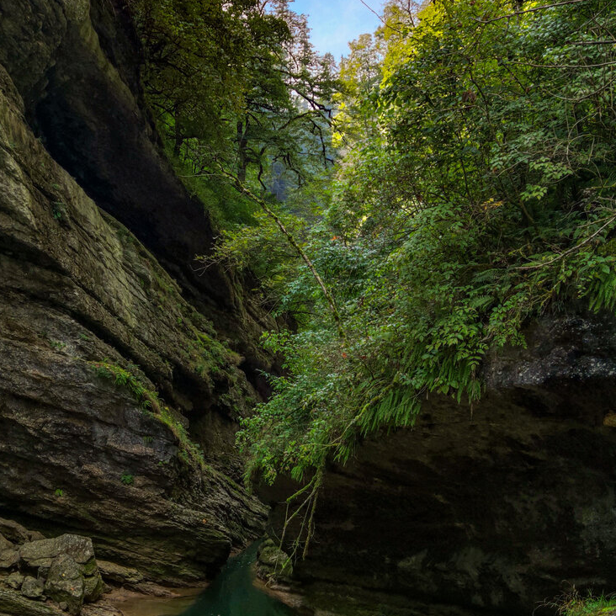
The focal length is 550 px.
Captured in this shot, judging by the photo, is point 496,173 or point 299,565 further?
point 299,565

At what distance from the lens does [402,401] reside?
6.98 metres

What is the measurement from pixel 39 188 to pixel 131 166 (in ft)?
16.1

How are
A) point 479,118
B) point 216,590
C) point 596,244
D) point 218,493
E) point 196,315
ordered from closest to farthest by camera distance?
point 596,244 < point 479,118 < point 216,590 < point 218,493 < point 196,315

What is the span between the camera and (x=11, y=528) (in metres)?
10.5

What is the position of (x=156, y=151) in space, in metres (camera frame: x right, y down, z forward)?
(-4.64, -4.73, 16.38)

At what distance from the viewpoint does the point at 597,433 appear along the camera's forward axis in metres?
6.36

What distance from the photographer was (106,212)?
51.2ft

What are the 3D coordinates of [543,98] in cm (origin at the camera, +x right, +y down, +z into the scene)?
(261, -236, 670)

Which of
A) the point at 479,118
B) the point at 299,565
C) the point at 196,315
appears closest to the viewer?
the point at 479,118

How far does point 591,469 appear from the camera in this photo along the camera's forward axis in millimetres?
6638

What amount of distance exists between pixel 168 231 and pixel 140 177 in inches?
87.6

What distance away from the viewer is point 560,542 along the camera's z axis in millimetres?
7023

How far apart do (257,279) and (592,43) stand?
70.2 ft

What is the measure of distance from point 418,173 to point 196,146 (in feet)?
35.0

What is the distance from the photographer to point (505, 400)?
6493 mm

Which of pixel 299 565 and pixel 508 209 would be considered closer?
pixel 508 209

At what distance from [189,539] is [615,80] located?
11.4m

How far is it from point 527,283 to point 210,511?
34.1 feet

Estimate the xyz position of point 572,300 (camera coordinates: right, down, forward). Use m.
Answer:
(2.76, -0.06, 6.23)

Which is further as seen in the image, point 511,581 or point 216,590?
point 216,590

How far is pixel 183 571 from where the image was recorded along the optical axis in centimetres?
1208

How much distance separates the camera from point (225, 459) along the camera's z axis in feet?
56.9
